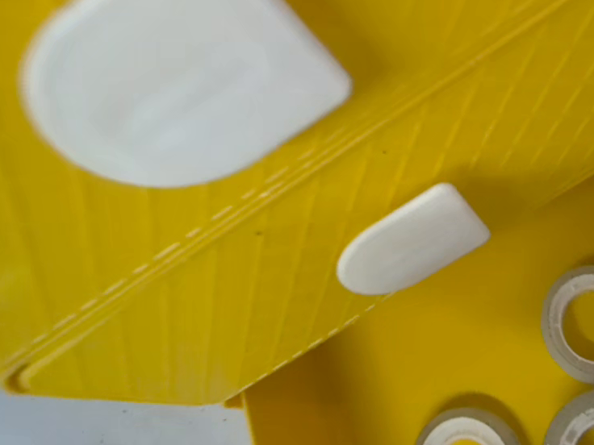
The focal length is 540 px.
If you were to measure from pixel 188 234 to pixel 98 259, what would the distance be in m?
0.016

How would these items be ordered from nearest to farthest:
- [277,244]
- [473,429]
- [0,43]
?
1. [0,43]
2. [277,244]
3. [473,429]

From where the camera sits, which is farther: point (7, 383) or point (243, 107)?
point (7, 383)

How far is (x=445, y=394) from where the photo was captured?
23.0cm

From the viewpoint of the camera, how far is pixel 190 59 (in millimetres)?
74

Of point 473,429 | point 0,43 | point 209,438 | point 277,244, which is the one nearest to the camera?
point 0,43

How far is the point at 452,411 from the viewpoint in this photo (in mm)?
219

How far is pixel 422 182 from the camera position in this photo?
0.127 meters

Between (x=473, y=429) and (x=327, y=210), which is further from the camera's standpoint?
(x=473, y=429)

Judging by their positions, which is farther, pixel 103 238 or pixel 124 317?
pixel 124 317

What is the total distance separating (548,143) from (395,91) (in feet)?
0.179

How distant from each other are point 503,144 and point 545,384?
125 millimetres

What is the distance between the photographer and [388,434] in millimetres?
240

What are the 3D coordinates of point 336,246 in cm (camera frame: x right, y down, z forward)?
(1.1, 0.5, 14.0)

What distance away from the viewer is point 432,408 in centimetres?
23.2

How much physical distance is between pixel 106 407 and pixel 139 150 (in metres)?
0.295

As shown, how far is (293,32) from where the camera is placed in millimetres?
75

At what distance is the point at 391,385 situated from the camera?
0.805 ft

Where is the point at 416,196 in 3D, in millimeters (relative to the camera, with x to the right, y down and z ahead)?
(30, -6, 131)

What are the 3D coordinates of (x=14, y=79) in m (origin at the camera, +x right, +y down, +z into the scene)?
(-0.035, -0.018, 0.081)

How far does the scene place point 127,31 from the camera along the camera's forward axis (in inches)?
2.76

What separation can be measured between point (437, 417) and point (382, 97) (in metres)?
0.161

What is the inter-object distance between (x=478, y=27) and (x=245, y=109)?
4.3cm
